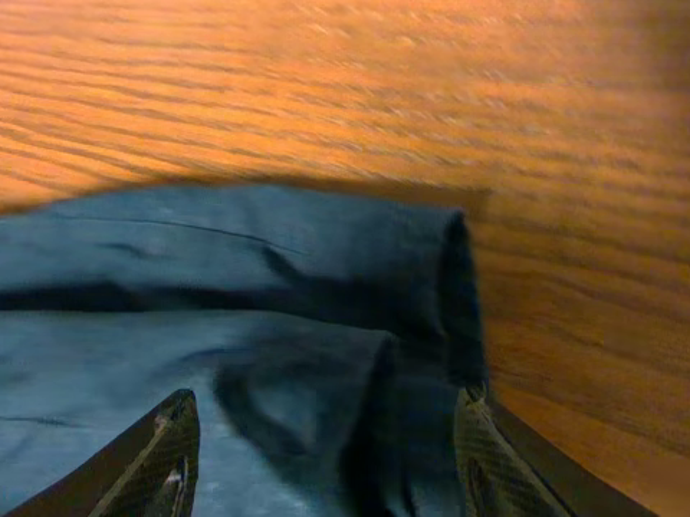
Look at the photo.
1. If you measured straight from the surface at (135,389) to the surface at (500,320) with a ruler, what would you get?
10.8 cm.
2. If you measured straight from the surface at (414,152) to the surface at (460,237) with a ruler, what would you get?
2.8 cm.
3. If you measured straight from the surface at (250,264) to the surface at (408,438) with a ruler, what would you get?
6.5 cm.
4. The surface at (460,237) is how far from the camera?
11.9 cm.
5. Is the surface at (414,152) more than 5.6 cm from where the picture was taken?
Yep.
